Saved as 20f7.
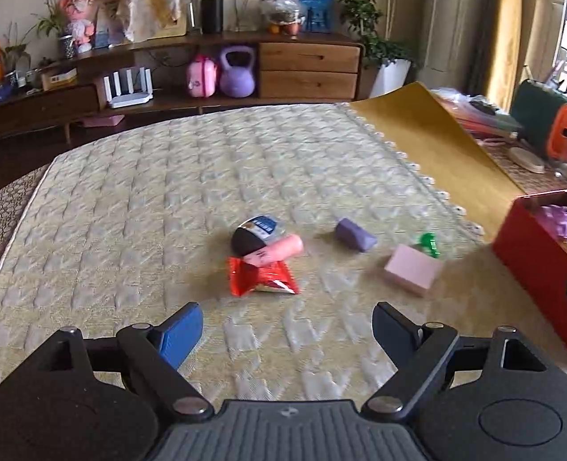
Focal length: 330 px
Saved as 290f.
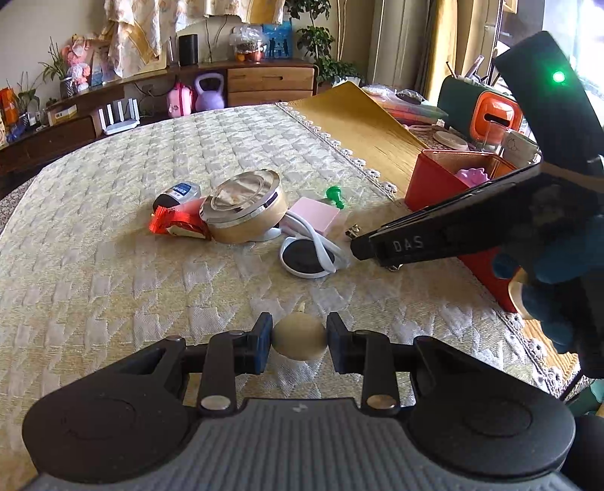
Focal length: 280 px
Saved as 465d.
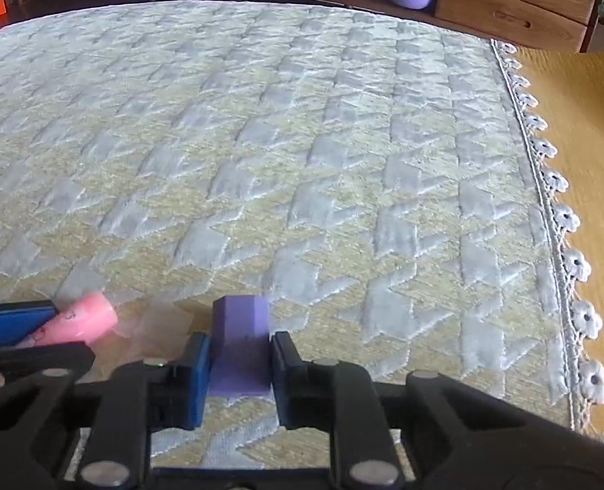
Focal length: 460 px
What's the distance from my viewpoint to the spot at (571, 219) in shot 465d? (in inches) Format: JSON {"estimate_in": 9.4}
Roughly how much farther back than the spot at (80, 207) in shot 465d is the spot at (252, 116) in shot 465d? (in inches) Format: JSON {"estimate_in": 2.4}
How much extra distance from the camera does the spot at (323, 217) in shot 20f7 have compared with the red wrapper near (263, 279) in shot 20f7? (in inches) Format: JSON {"estimate_in": 3.7}
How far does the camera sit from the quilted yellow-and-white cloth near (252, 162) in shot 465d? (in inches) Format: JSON {"estimate_in": 9.7}
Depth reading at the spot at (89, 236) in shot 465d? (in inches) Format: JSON {"estimate_in": 8.0}
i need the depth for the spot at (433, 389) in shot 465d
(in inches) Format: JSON {"estimate_in": 3.3}
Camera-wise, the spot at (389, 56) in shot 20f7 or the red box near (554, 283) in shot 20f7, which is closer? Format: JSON {"estimate": "red box near (554, 283) in shot 20f7"}
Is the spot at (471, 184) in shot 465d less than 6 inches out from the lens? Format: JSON {"estimate": false}
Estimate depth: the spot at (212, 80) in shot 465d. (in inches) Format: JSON {"estimate_in": 11.9}
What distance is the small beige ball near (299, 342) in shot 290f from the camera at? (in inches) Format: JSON {"estimate_in": 5.3}
